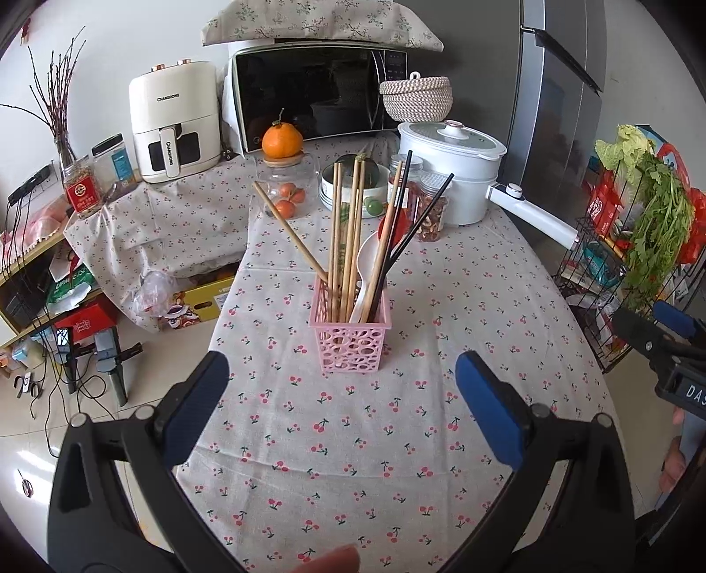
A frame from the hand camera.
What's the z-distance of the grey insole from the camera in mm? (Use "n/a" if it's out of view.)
n/a
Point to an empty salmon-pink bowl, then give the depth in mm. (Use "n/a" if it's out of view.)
n/a
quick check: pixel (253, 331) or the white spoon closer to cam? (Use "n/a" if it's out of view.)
It's the white spoon.
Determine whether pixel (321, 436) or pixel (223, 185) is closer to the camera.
Pixel (321, 436) is nearer.
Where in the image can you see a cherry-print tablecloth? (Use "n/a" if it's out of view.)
(366, 423)
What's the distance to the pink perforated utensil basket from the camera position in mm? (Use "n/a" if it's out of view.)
Approximately 266 mm.
